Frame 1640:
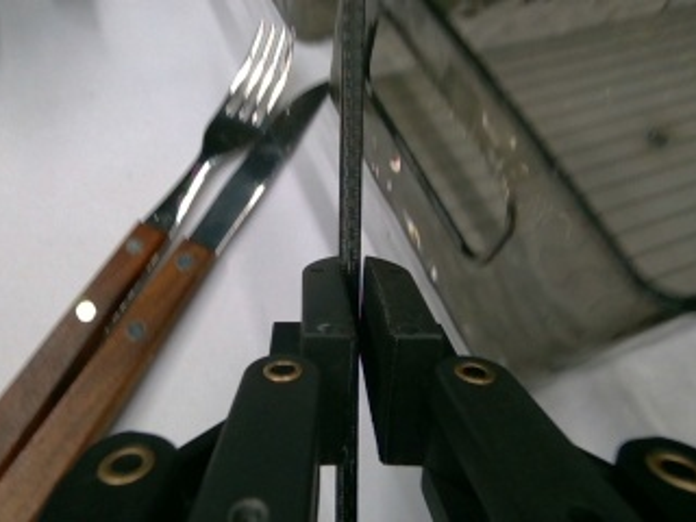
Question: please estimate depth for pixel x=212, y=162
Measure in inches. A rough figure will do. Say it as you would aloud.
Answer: seven inches

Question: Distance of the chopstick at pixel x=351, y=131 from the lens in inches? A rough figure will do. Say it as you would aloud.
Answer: four inches

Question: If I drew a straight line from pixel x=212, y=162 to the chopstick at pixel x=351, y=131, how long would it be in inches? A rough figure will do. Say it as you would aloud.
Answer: four inches

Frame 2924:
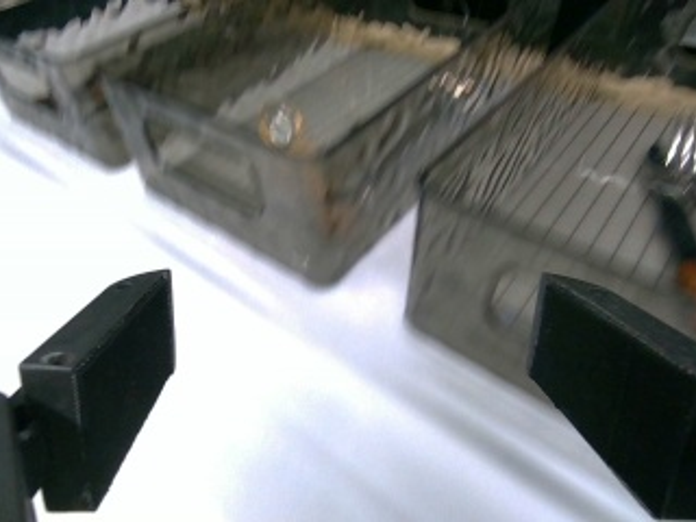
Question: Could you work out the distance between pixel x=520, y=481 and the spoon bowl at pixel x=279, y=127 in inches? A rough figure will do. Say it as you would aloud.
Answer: ten inches

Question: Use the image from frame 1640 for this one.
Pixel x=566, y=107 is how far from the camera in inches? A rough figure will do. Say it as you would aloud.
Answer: nine inches

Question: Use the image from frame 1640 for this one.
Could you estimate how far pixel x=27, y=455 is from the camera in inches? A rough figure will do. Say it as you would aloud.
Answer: five inches

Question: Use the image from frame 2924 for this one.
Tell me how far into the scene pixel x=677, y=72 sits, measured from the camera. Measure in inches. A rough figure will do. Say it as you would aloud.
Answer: thirteen inches

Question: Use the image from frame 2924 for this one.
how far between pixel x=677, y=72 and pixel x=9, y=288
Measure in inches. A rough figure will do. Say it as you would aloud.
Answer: seventeen inches

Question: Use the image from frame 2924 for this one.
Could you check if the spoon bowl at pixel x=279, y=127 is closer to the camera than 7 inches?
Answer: no

